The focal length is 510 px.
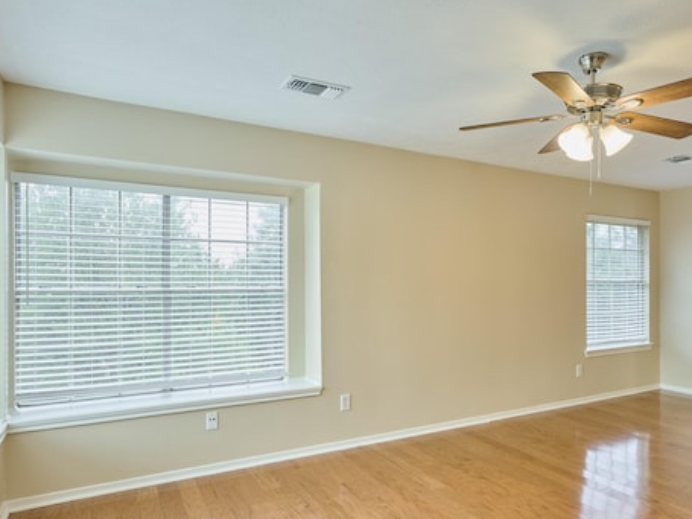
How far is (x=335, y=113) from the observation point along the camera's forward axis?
11.2 ft

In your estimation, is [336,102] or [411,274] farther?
[411,274]

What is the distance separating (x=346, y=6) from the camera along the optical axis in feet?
6.98

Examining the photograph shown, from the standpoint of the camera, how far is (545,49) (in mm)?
2385

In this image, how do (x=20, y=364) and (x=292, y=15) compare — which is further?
(x=20, y=364)

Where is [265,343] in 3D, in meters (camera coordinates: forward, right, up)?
(3.93, -0.62, -0.65)

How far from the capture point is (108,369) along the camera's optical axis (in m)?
3.41

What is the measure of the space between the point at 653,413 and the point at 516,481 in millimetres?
2480

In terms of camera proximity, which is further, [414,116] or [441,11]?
[414,116]

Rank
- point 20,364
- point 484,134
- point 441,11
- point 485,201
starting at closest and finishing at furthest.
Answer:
point 441,11 → point 20,364 → point 484,134 → point 485,201

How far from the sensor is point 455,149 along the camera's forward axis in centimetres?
423

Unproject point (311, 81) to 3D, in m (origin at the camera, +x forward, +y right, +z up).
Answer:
(2.89, -0.19, 0.99)

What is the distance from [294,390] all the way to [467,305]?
70.4 inches

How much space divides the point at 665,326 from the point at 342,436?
435 cm

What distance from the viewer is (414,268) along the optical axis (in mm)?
4279

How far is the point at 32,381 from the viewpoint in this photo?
127 inches

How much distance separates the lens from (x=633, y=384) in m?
5.63

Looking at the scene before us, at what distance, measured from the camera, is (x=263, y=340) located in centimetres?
392

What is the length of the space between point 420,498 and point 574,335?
9.91 feet

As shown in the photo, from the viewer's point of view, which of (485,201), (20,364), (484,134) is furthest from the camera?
(485,201)

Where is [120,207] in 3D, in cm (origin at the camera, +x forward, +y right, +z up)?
(347, -149, 34)

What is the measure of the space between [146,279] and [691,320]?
5.73m

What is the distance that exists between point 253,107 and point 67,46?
107 cm
